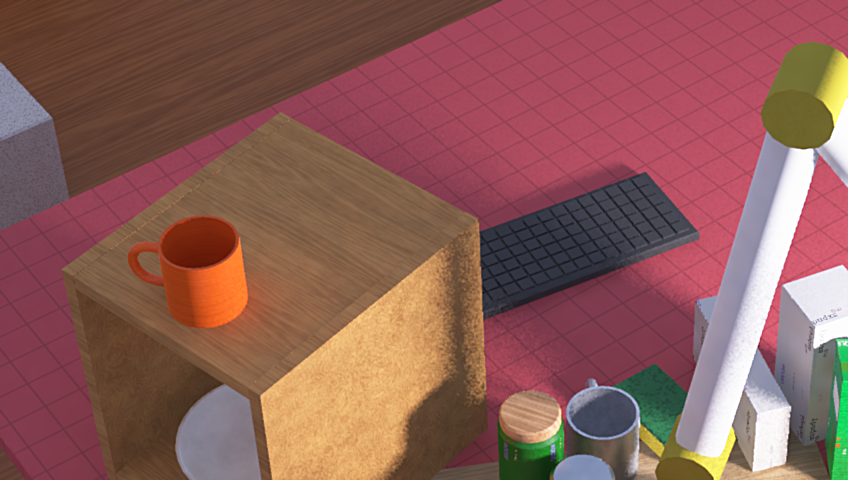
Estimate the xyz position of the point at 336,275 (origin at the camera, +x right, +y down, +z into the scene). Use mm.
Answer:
(-87, 35, 2185)

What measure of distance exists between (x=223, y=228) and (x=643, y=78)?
915mm

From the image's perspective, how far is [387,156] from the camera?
9.196ft

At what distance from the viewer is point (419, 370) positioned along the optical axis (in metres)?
2.276

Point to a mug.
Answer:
(605,428)

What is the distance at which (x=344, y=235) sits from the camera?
2228 mm

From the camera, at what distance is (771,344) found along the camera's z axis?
8.272 feet

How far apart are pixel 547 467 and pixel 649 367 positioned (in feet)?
0.803

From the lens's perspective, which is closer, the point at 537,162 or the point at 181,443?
the point at 181,443

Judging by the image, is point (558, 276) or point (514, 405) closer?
point (514, 405)

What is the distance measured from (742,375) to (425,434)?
14.80 inches

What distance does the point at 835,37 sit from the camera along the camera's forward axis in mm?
2939

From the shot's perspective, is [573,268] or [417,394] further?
[573,268]

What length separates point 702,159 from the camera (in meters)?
2.768

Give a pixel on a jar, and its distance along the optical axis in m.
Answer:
(529, 436), 2.238 m

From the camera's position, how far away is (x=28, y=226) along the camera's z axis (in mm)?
2738

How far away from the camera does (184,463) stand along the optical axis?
236.1 cm

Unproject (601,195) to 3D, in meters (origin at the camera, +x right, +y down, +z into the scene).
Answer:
(0.218, -0.055, 2.701)

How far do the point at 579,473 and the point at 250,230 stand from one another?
41.5 cm
